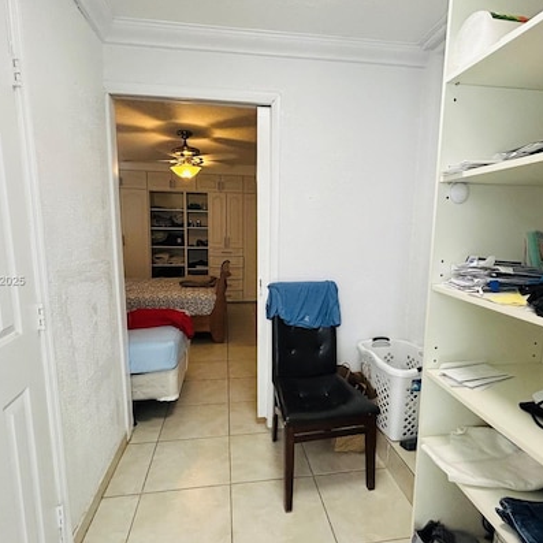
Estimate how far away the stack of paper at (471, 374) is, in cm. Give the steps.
Edge pixels: (444, 379), (506, 372)
Physical span ≈ 21.3 cm
Span in the image = sqrt((506 - 444)^2 + (379 - 372)^2) = 62 px
Focal length ≈ 360 px
Distance = focal length * physical span / span in the image = 360 * 21.3 / 62 = 123.7 cm
